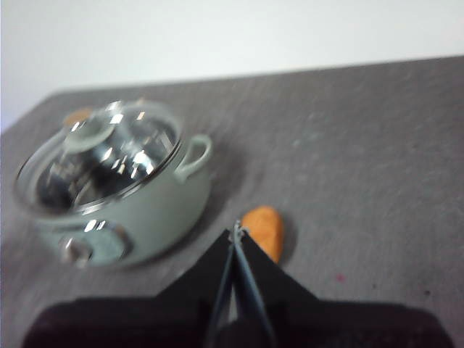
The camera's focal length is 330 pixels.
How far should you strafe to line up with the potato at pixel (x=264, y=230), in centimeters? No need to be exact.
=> Best guess: 3 cm right.
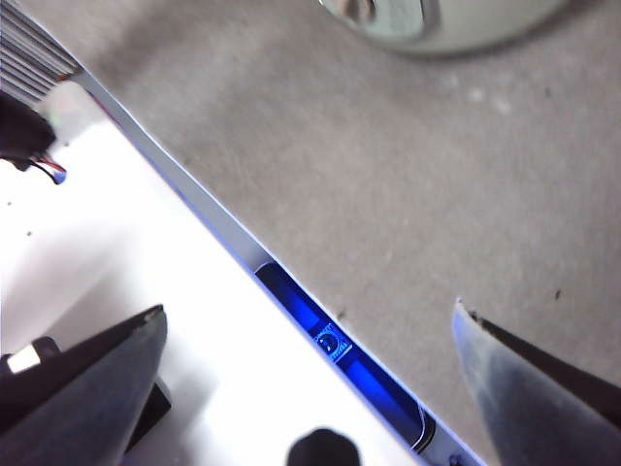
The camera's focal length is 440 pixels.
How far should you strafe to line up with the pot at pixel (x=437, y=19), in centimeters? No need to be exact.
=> Best guess: 9 cm right.
